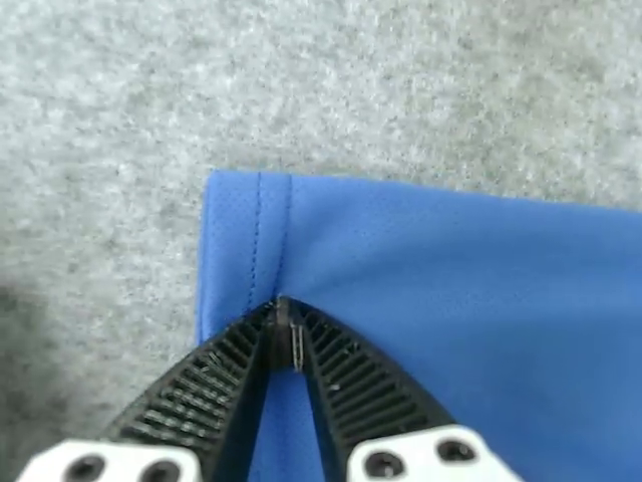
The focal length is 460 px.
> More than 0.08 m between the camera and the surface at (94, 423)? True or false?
true
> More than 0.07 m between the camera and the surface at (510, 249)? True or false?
true
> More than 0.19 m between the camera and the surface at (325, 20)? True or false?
false
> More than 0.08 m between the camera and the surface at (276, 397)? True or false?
true
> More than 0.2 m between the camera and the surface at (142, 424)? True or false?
false
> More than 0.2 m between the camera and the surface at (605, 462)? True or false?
false
